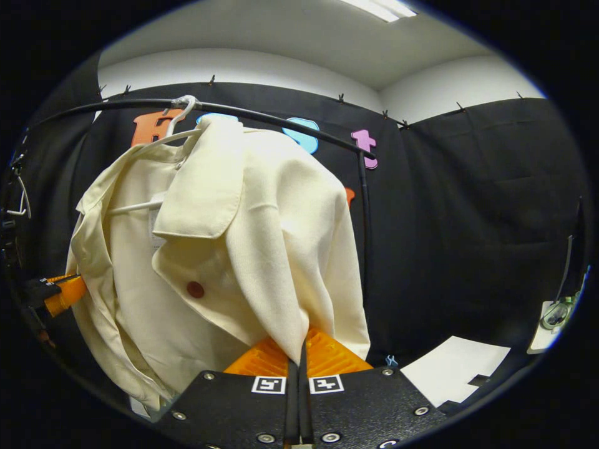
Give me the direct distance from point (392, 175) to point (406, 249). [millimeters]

About 492mm, straight-line.

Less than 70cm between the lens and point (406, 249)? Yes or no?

No

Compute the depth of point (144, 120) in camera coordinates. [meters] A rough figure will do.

0.61m from the camera.

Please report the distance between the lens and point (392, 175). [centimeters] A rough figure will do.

It's about 104cm away.

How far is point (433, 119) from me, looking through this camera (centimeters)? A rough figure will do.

It's about 96cm away.

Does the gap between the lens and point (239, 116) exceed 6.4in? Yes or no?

Yes

